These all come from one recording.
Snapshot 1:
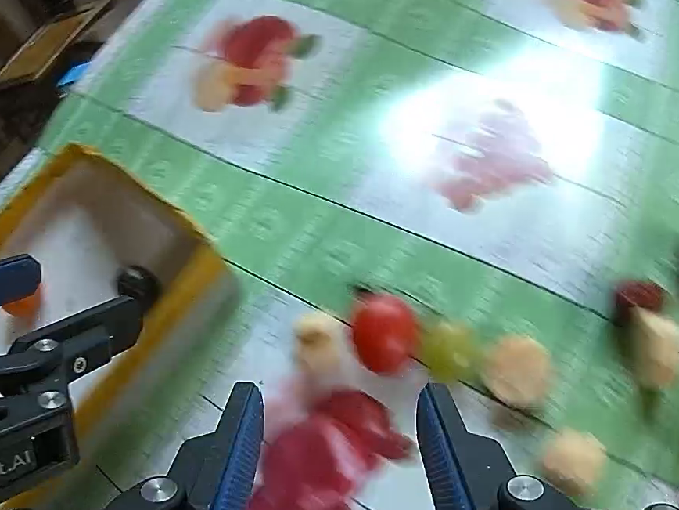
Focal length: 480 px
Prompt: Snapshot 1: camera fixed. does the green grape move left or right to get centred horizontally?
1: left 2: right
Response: 1: left

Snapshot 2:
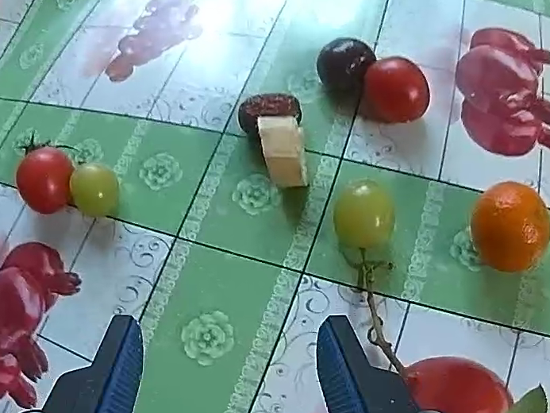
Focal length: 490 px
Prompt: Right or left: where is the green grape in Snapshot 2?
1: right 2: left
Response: 1: right

